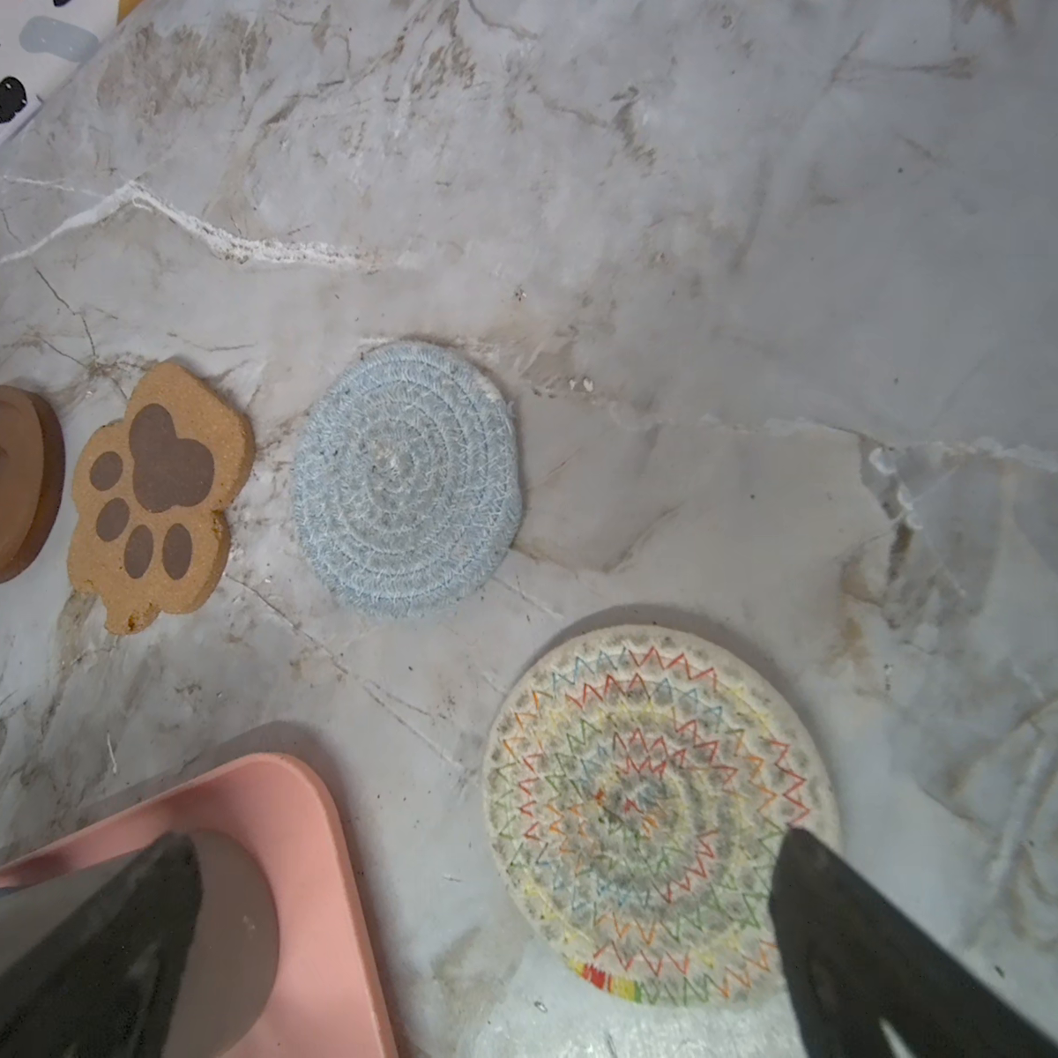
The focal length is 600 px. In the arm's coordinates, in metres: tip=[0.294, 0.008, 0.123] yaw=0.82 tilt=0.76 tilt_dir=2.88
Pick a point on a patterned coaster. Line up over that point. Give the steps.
Patterned coaster: pixel (653, 762)
Going straight down, the gripper lands at: (625, 757)
Error right in the picture ≈ 0.009 m
Error up in the picture ≈ -0.001 m
Picture right, in the arm's axes = (cos(yaw), sin(yaw)) = (cos(0.82), sin(0.82)) = (0.682, 0.731)
Picture up, in the arm's axes = (-sin(yaw), cos(yaw)) = (-0.731, 0.682)
Move = error right × picture right + error up × picture up = 0.009 × (0.682, 0.731) + (-0.001) × (-0.731, 0.682) = (0.007, 0.006) m
Target = tip + move = (0.294, 0.008) + (0.007, 0.006) = (0.301, 0.014) m
Length of the move = √(0.007² + 0.006²) = 0.009 m
Already lined up (within 0.02 m)? 0.009 < 0.02, so yes
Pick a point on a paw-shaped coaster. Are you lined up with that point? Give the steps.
Paw-shaped coaster: pixel (166, 465)
Going straight down, the gripper lands at: (625, 757)
Error right in the picture ≈ -0.215 m
Error up in the picture ≈ 0.111 m
Picture right, in the arm's axes = (cos(yaw), sin(yaw)) = (cos(0.82), sin(0.82)) = (0.682, 0.731)
Picture up, in the arm's axes = (-sin(yaw), cos(yaw)) = (-0.731, 0.682)
Move = error right × picture right + error up × picture up = -0.215 × (0.682, 0.731) + 0.111 × (-0.731, 0.682) = (-0.228, -0.081) m
Target = tip + move = (0.294, 0.008) + (-0.228, -0.081) = (0.066, -0.073) m
Length of the move = √((-0.228)² + (-0.081)²) = 0.242 m
Lined up (within 0.02 m)? 0.242 ≥ 0.02, so no
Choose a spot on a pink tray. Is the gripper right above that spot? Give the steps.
Pink tray: pixel (260, 799)
Going straight down, the gripper lands at: (625, 757)
Error right in the picture ≈ -0.148 m
Error up in the picture ≈ -0.026 m
Picture right, in the arm's axes = (cos(yaw), sin(yaw)) = (cos(0.82), sin(0.82)) = (0.682, 0.731)
Picture up, in the arm's axes = (-sin(yaw), cos(yaw)) = (-0.731, 0.682)
Move = error right × picture right + error up × picture up = -0.148 × (0.682, 0.731) + (-0.026) × (-0.731, 0.682) = (-0.082, -0.126) m
Target = tip + move = (0.294, 0.008) + (-0.082, -0.126) = (0.212, -0.118) m
Length of the move = √((-0.082)² + (-0.126)²) = 0.150 m
Lined up (within 0.02 m)? 0.150 ≥ 0.02, so no
